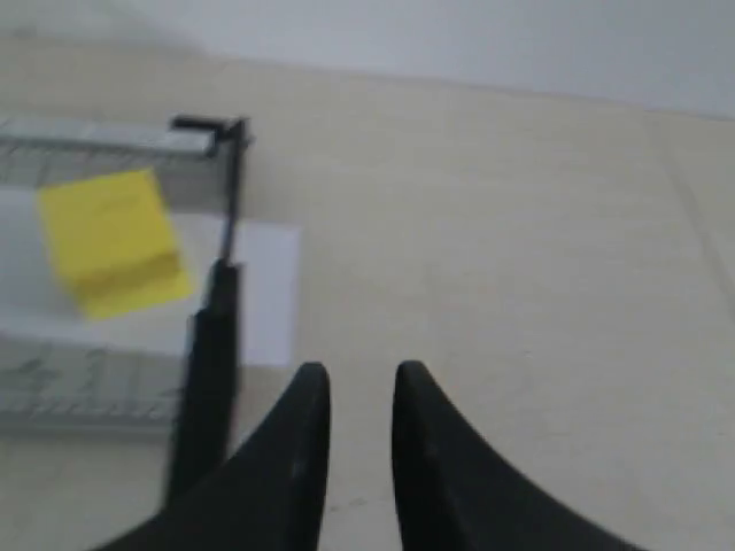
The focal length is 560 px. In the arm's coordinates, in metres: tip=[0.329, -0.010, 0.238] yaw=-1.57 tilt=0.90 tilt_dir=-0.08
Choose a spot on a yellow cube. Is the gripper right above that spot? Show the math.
Yellow cube: at (113, 251)
Spot straight below the gripper: (311, 523)
Error right in the image ≈ -0.115 m
Error up in the image ≈ 0.119 m
Image right, in the arm's axes = (cos(yaw), sin(yaw)) = (cos(-1.57), sin(-1.57)) = (0.001, -1.000)
Image up, in the arm's axes = (-sin(yaw), cos(yaw)) = (1.000, 0.001)
Move = error right * image right + error up * image up = -0.115 * (0.001, -1.000) + 0.119 * (1.000, 0.001) = (0.119, 0.115) m
Goal = tip + move = (0.329, -0.010) + (0.119, 0.115) = (0.448, 0.105) m
Distance to move = sqrt(0.119^2 + 0.115^2) = 0.165 m
Lined up (within 0.02 m)? 0.165 >= 0.02, so no
